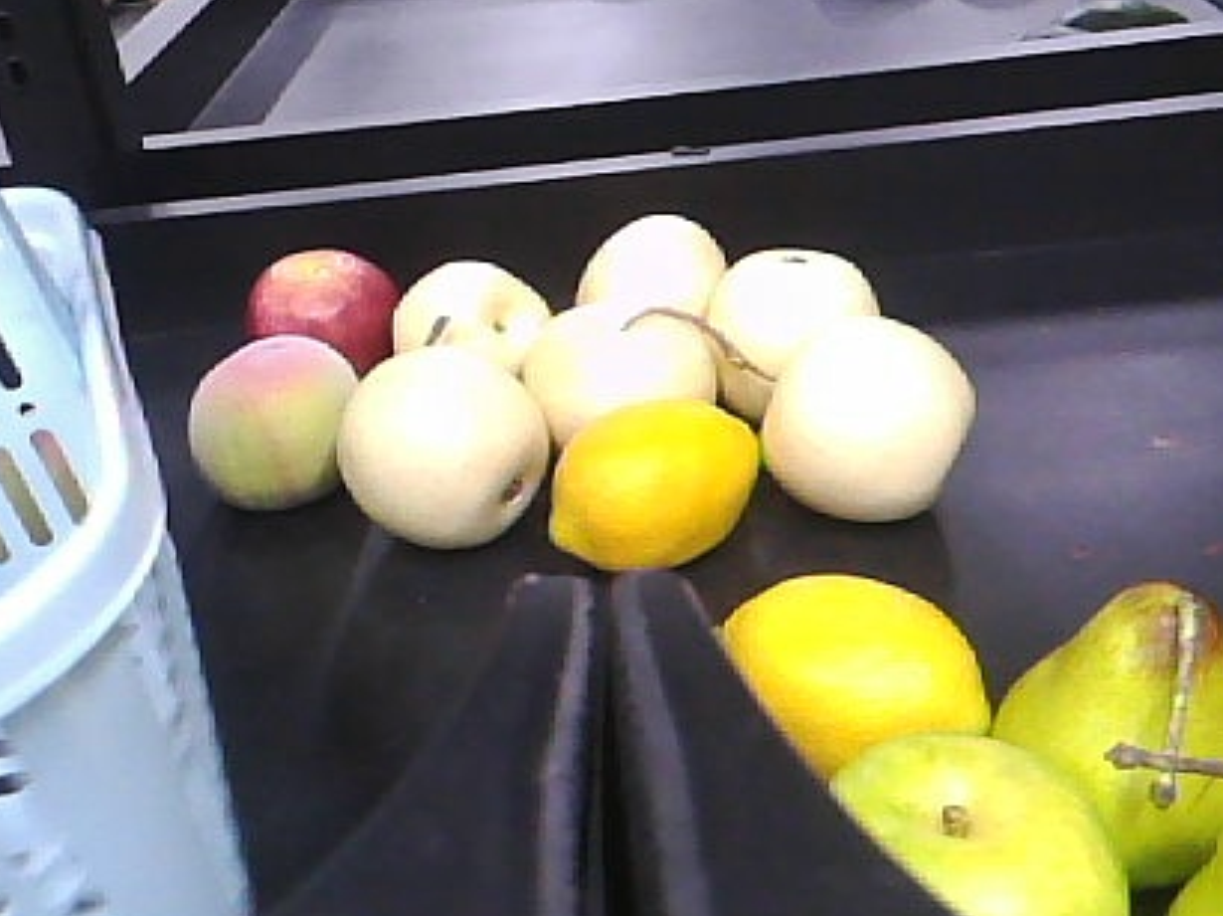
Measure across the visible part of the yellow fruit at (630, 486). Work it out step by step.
True span ≈ 7.9 cm
Edges: (553, 486), (753, 486)
Span in pixels = 753 − 553 = 200 px
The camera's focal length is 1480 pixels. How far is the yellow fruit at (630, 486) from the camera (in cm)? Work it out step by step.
Depth = focal length × true span / span in pixels = 1480 × 7.9 / 200 = 58.5 cm
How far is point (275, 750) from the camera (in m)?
0.521
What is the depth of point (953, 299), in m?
0.769
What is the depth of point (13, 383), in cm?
50.9
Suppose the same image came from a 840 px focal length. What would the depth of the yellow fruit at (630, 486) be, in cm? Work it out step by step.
Depth = focal length × true span / span in pixels = 840 × 7.9 / 200 = 33.2 cm
